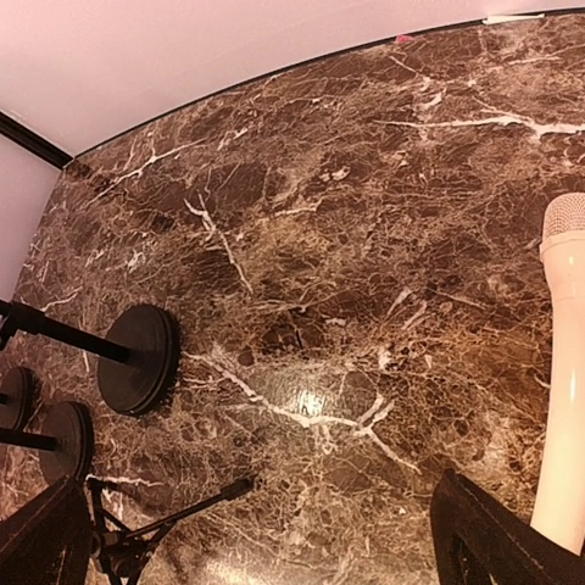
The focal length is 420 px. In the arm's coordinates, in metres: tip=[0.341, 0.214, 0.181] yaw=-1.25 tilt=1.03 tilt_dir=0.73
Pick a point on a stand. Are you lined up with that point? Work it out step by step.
Stand: pixel (140, 352)
Spot straight below the gripper: (420, 484)
Gap right in the picture ~ -0.237 m
Gap up in the picture ~ 0.123 m
Picture right, in the arm's axes = (cos(yaw), sin(yaw)) = (cos(-1.25), sin(-1.25)) = (0.315, -0.949)
Picture up, in the arm's axes = (-sin(yaw), cos(yaw)) = (0.949, 0.315)
Move = gap right * picture right + gap up * picture up = -0.237 * (0.315, -0.949) + 0.123 * (0.949, 0.315) = (0.042, 0.264) m
Goal = tip + move = (0.341, 0.214) + (0.042, 0.264) = (0.383, 0.478) m
Length of the move = sqrt(0.042**2 + 0.264**2) = 0.267 m
Lined up (within 0.02 m)? 0.267 >= 0.02, so no
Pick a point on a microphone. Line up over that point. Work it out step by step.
Microphone: pixel (579, 249)
Spot straight below the gripper: (420, 484)
Gap right in the picture ~ 0.116 m
Gap up in the picture ~ 0.102 m
Picture right, in the arm's axes = (cos(yaw), sin(yaw)) = (cos(-1.25), sin(-1.25)) = (0.315, -0.949)
Picture up, in the arm's axes = (-sin(yaw), cos(yaw)) = (0.949, 0.315)
Move = gap right * picture right + gap up * picture up = 0.116 * (0.315, -0.949) + 0.102 * (0.949, 0.315) = (0.133, -0.078) m
Goal = tip + move = (0.341, 0.214) + (0.133, -0.078) = (0.474, 0.136) m
Length of the move = sqrt(0.133**2 + (-0.078)**2) = 0.154 m
Already lined up (within 0.02 m)? 0.154 >= 0.02, so no
